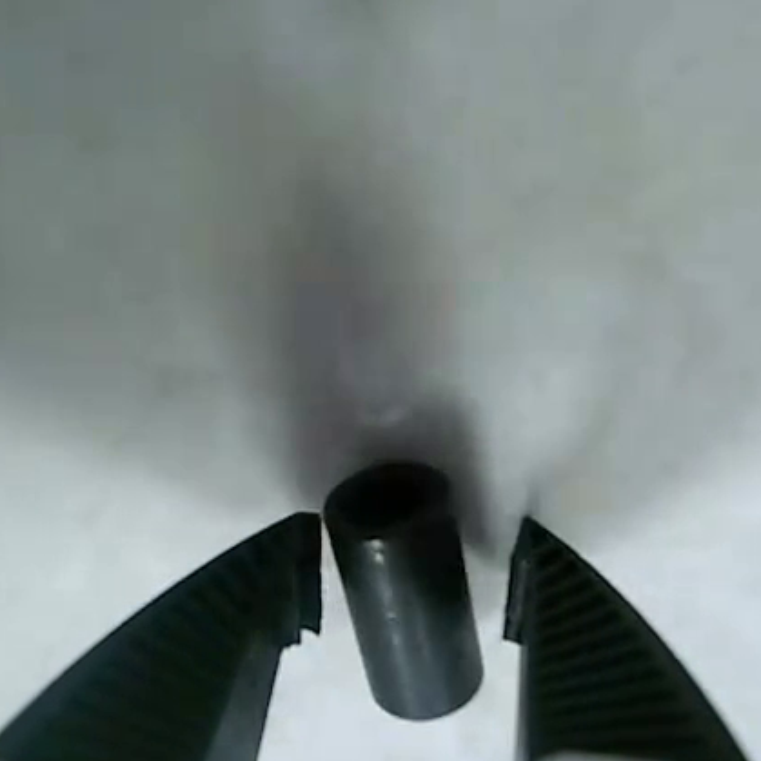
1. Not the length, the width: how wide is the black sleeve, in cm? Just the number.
1.8
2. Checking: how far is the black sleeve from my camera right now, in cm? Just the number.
11.7
